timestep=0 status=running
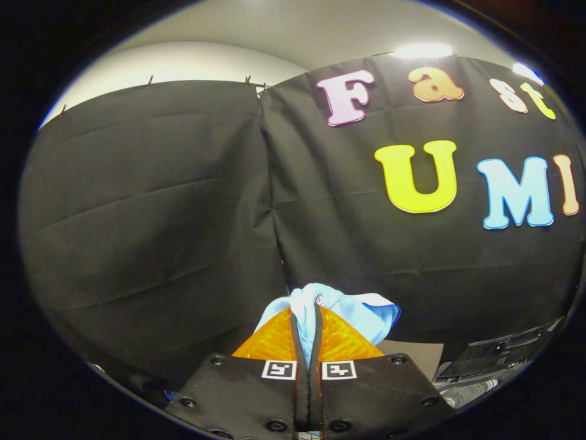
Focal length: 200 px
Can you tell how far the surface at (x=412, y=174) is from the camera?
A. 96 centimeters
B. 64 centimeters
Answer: B
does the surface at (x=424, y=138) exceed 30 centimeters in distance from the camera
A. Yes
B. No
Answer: A
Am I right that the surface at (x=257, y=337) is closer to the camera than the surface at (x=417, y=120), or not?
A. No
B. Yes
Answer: B
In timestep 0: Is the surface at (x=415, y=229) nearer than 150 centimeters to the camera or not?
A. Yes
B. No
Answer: A
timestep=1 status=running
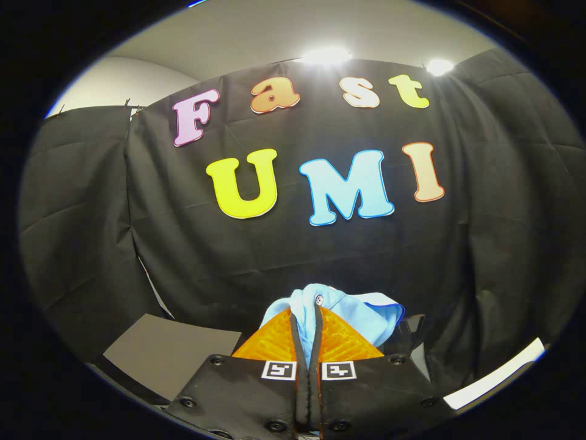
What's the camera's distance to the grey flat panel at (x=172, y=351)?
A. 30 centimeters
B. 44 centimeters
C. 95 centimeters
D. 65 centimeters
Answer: A
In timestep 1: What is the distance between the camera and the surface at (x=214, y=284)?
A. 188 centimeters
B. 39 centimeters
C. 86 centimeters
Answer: C
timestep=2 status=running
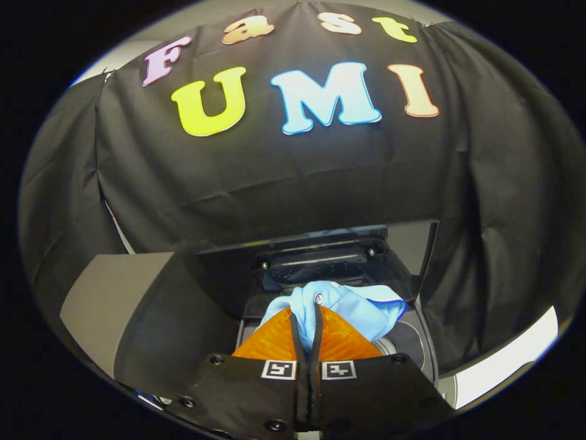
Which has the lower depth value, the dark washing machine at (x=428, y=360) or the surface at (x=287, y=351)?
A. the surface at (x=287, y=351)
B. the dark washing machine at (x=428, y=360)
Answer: A
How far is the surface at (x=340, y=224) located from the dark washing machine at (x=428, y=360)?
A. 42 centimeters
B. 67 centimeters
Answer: B
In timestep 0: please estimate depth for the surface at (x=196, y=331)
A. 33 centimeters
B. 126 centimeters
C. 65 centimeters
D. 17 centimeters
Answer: C
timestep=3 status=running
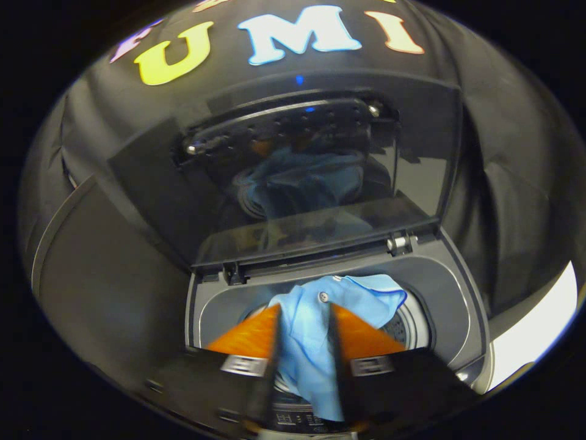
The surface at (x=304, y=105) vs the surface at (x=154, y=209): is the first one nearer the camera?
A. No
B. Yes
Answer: B
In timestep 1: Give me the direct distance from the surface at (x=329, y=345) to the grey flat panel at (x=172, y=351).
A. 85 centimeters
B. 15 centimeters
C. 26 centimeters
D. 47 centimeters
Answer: D
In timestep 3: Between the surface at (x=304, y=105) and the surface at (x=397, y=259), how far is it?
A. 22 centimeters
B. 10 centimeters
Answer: A
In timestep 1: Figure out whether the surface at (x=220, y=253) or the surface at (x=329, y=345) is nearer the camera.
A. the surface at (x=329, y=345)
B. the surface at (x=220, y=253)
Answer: A
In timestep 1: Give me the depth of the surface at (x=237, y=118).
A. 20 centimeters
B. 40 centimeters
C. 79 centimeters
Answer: C
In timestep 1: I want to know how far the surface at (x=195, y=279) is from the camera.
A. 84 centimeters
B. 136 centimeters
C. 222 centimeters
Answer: A
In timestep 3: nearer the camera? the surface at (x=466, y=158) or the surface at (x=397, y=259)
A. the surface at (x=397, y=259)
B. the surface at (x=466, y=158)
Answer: A
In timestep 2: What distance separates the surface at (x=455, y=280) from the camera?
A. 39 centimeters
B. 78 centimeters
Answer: B
